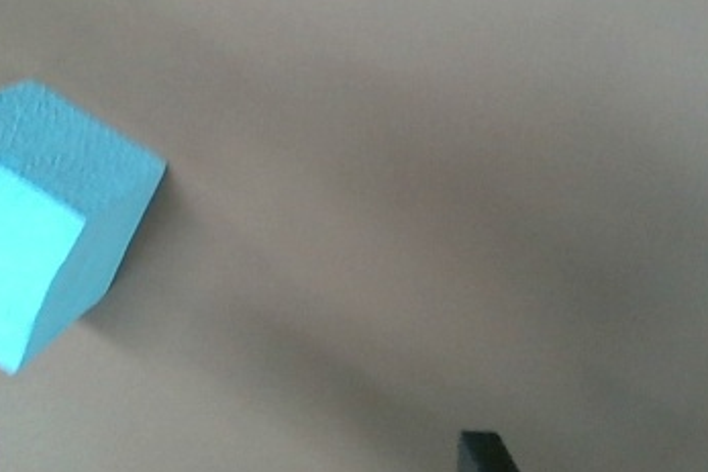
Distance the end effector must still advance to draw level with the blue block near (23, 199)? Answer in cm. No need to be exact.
8 cm more.

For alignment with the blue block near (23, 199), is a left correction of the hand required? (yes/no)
yes

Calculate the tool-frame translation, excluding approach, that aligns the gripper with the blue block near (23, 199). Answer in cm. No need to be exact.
Go 7 cm to the left and 4 cm up.

